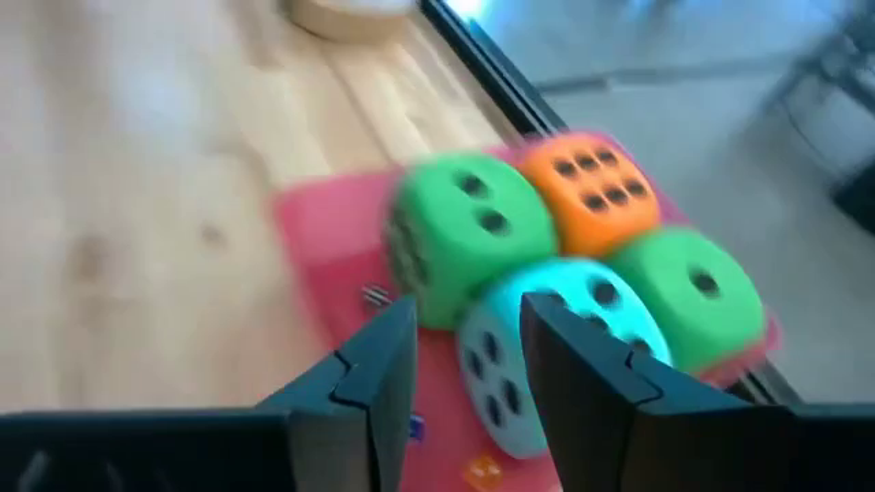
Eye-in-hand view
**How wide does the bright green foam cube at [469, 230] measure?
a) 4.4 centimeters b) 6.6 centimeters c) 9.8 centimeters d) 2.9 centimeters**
c

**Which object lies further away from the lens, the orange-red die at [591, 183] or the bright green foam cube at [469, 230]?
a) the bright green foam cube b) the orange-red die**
b

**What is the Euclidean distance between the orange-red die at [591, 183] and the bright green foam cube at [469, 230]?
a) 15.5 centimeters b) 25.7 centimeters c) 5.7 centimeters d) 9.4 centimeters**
d

